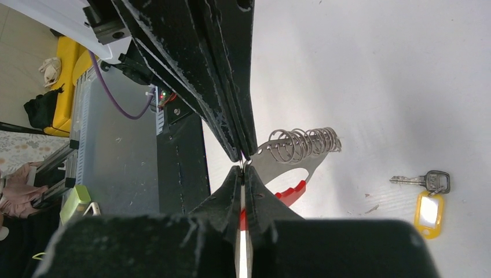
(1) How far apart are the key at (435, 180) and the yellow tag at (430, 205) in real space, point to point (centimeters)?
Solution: My estimate is 2.6 centimeters.
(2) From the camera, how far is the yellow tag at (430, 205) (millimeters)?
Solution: Estimated at 255 millimeters.
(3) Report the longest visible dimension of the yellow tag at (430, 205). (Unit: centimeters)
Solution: I make the yellow tag at (430, 205) about 4.2 centimeters.
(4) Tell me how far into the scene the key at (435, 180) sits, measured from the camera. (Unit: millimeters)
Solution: Its depth is about 256 millimeters.
